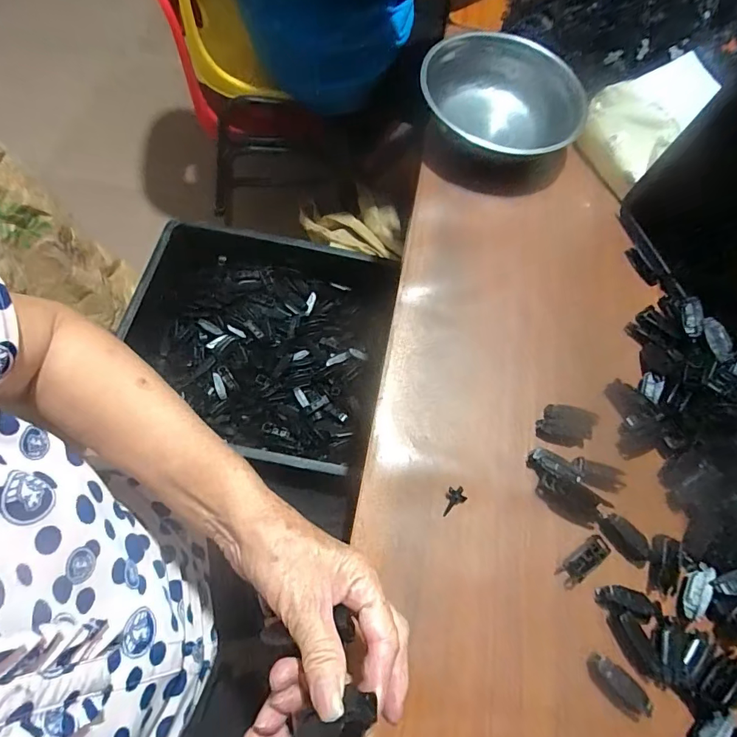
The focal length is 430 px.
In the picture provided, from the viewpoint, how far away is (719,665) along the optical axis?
1.143 feet

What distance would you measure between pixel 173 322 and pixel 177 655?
0.677m

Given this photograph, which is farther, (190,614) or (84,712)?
(190,614)

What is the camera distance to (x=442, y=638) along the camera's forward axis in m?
0.346

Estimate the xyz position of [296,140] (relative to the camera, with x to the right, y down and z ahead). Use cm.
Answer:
(-15.5, -48.9, 92.0)

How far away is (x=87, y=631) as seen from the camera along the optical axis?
0.246 metres

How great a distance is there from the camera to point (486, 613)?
14.18 inches

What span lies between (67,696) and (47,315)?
23.9 centimetres

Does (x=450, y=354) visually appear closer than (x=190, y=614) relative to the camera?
No

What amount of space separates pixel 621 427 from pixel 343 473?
393 millimetres

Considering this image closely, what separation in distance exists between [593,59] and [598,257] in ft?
1.125

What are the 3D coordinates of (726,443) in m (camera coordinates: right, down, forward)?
(0.335, 0.070, 0.400)

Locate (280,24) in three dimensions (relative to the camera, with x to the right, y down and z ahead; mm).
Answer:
(-167, -649, 808)

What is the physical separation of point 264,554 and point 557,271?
448 mm

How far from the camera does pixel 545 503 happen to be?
39.7cm

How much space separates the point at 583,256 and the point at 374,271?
427 millimetres

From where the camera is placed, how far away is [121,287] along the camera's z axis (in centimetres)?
91.4

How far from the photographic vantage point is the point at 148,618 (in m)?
0.306

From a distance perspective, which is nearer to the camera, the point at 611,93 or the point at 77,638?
the point at 77,638

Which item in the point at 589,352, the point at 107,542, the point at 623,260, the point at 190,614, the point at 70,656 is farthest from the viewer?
the point at 623,260

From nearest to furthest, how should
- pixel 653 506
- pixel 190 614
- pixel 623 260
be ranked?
pixel 190 614 < pixel 653 506 < pixel 623 260

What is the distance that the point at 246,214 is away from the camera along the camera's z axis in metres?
1.058

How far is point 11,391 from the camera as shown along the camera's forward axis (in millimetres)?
283
